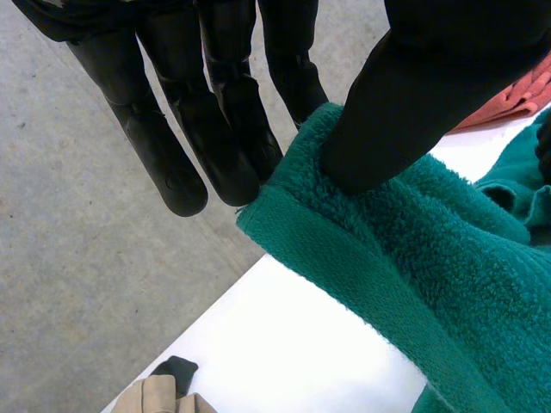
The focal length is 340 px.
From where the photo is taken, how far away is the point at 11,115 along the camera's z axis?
1.910 ft

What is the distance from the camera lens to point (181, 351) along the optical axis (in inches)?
25.13

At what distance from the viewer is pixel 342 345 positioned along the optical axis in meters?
0.39

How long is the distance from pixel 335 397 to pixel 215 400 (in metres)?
0.19

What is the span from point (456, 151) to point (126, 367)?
0.75 meters

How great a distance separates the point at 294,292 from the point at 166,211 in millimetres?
321

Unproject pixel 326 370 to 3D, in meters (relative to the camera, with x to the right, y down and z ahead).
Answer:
(0.056, 0.180, 0.375)

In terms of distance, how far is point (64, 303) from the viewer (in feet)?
2.01

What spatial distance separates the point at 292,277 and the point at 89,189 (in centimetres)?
41.4

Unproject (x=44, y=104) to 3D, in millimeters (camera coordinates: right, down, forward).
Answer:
(-418, -189, 604)

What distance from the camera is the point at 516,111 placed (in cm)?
58.7

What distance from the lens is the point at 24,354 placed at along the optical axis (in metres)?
0.59

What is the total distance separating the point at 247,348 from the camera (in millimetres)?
505

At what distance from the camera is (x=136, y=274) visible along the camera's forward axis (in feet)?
2.19

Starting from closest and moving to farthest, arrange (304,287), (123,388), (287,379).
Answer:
(287,379)
(304,287)
(123,388)

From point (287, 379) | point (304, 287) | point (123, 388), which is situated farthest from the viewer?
point (123, 388)

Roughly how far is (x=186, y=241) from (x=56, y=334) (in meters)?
0.28

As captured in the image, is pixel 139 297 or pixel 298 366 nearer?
pixel 298 366

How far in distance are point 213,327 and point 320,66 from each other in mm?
678

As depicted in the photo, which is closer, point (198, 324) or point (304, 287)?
point (304, 287)

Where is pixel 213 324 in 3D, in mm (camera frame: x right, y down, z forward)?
(-121, 222, 646)

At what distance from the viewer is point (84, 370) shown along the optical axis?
2.053ft

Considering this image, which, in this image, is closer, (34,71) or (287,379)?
(287,379)
